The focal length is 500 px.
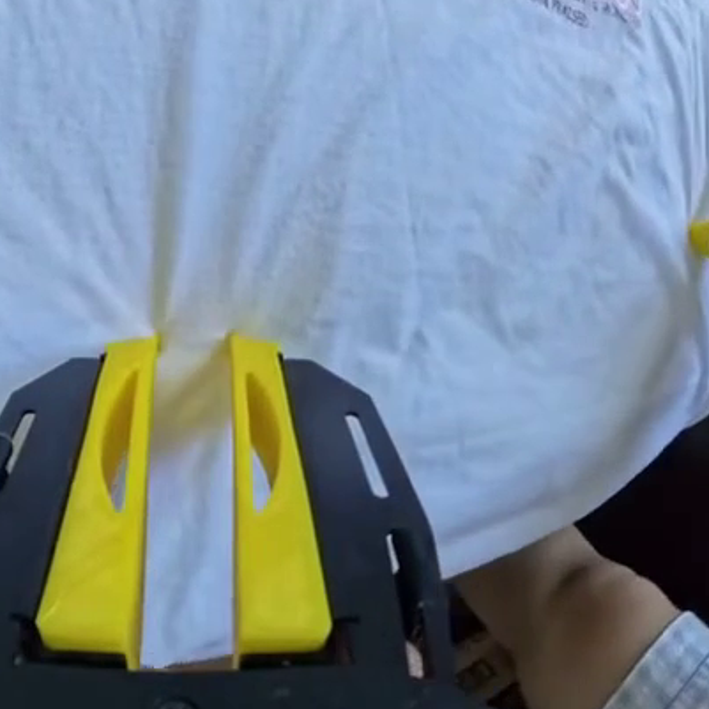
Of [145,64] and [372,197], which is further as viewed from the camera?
[372,197]

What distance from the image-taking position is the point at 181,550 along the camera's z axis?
161mm

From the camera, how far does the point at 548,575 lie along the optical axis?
42.6 cm

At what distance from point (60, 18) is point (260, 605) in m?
0.162

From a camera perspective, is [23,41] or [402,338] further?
[402,338]

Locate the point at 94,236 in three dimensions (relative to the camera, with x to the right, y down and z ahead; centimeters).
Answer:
(-7.6, -3.6, 13.1)

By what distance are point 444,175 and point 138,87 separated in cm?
11.2

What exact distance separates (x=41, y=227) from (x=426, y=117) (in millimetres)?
139

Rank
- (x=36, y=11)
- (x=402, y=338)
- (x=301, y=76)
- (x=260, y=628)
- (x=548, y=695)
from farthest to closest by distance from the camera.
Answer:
(x=548, y=695), (x=402, y=338), (x=301, y=76), (x=36, y=11), (x=260, y=628)

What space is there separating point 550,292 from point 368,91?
11.8cm

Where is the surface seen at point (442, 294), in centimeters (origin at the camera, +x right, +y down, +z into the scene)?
(3.4, -2.2, 19.1)

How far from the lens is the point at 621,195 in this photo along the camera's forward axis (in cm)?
23.3

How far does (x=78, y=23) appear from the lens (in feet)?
0.369

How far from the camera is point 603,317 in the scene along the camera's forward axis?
241 millimetres

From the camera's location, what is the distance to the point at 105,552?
0.213 feet

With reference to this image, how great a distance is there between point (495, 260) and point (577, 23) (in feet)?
0.421

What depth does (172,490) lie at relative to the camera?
15.7 cm

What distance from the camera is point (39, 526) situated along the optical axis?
0.210 ft

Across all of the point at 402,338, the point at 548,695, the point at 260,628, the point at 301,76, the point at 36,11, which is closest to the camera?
the point at 260,628

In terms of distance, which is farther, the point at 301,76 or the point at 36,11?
the point at 301,76

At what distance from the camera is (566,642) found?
36.4 cm

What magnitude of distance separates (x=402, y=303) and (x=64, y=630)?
0.499 ft

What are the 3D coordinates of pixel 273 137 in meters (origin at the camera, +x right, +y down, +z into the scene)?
(-0.023, -0.069, 0.149)
